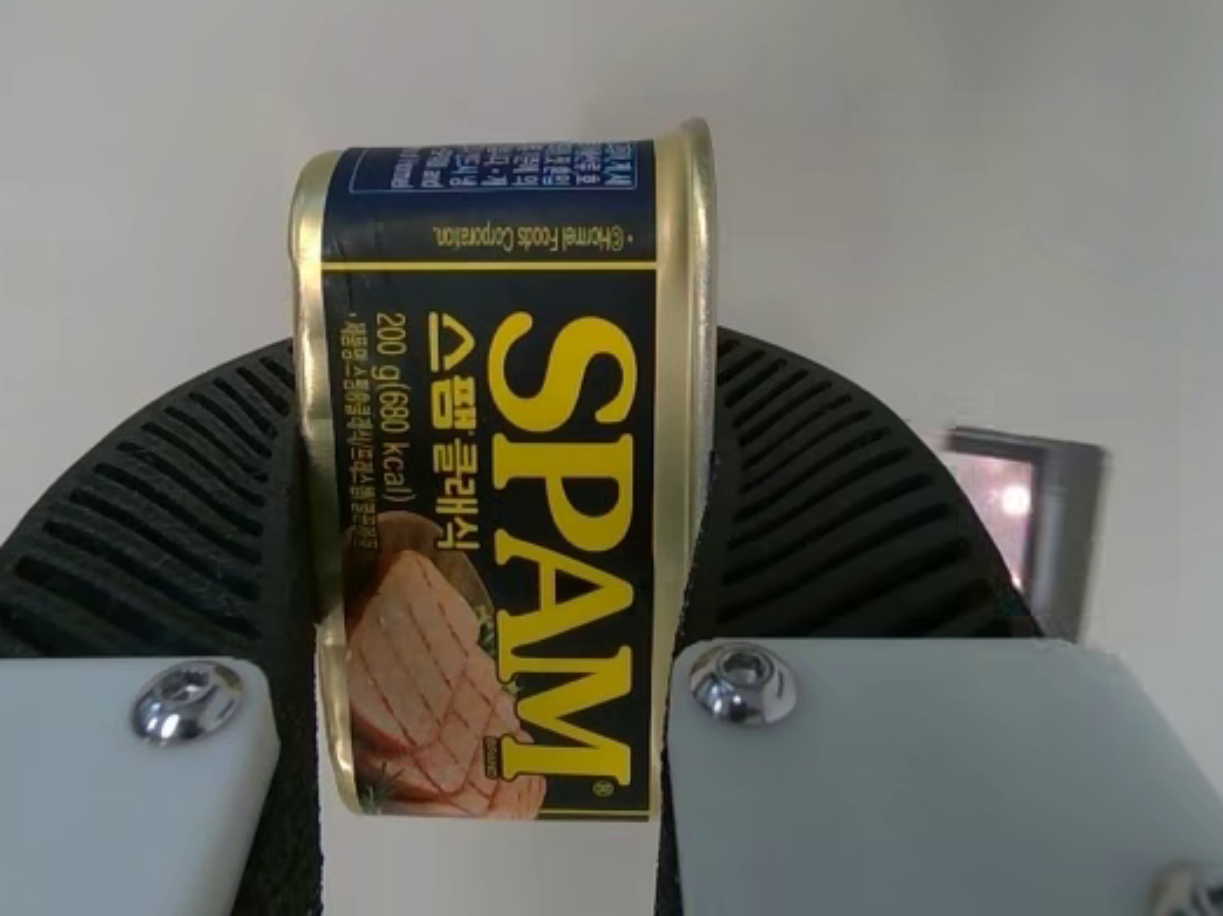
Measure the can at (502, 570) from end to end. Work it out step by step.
Real size ≈ 7.7 cm
Edge pixels: (502, 146), (502, 816)
Size in the image = 816 - 146 = 670 px
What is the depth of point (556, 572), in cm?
10.1
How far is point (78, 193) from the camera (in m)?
0.210
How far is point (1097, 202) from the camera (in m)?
0.266
